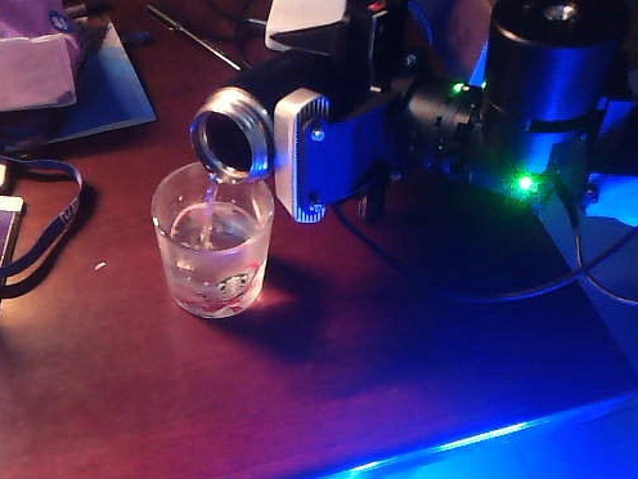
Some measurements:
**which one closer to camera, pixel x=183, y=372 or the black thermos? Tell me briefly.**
Closer: the black thermos

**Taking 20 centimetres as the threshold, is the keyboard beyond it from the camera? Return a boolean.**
I can't tell, because I don't see any keyboard.

